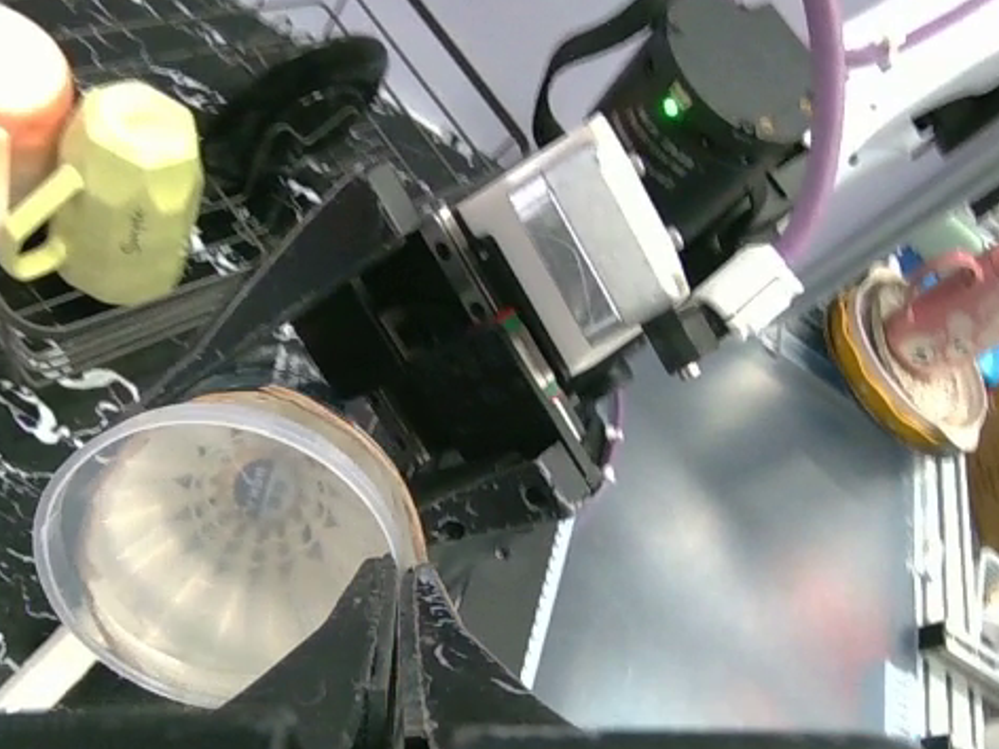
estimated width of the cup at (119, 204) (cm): 7.8
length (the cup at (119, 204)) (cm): 12.7
